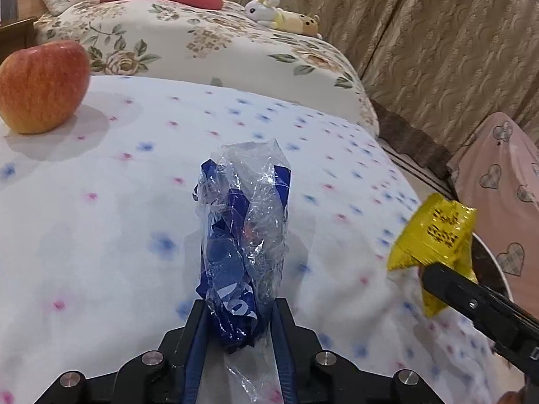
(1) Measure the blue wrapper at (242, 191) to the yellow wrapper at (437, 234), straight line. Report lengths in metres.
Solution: 0.125 metres
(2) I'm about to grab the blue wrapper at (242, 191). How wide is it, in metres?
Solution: 0.036 metres
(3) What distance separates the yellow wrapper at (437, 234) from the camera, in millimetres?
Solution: 141 millimetres
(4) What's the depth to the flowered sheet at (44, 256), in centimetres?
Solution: 12.4 centimetres
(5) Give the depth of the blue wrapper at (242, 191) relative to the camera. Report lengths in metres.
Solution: 0.122 metres
